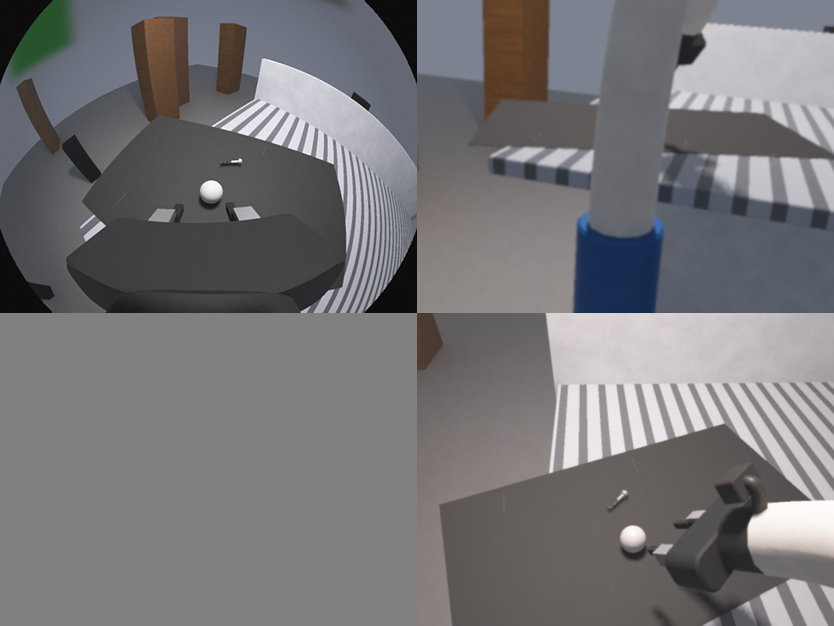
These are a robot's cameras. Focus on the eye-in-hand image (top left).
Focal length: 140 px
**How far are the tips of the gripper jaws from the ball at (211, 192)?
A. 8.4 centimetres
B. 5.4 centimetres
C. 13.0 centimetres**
A. 8.4 centimetres

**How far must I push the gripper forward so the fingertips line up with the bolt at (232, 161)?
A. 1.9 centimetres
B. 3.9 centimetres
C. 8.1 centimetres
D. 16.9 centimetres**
D. 16.9 centimetres

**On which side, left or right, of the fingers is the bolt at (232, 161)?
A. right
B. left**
A. right

